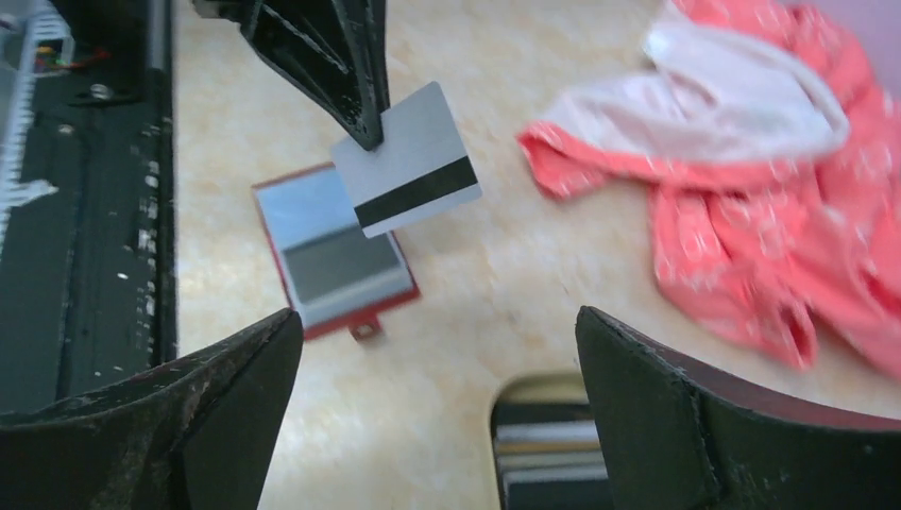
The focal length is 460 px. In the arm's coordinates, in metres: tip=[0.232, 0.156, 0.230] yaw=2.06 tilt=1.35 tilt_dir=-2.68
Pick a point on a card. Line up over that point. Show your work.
Card: pixel (411, 180)
Spot straight below the gripper: (415, 421)
Offset right in the picture ≈ -0.010 m
Offset up in the picture ≈ 0.087 m
Picture right, in the arm's axes = (cos(yaw), sin(yaw)) = (cos(2.06), sin(2.06)) = (-0.470, 0.883)
Picture up, in the arm's axes = (-sin(yaw), cos(yaw)) = (-0.883, -0.470)
Move = offset right × picture right + offset up × picture up = -0.010 × (-0.470, 0.883) + 0.087 × (-0.883, -0.470) = (-0.072, -0.050) m
Goal = tip + move = (0.232, 0.156) + (-0.072, -0.050) = (0.160, 0.106) m
Length of the move = √((-0.072)² + (-0.050)²) = 0.088 m
Lined up already (within 0.02 m)? 0.088 ≥ 0.02, so no
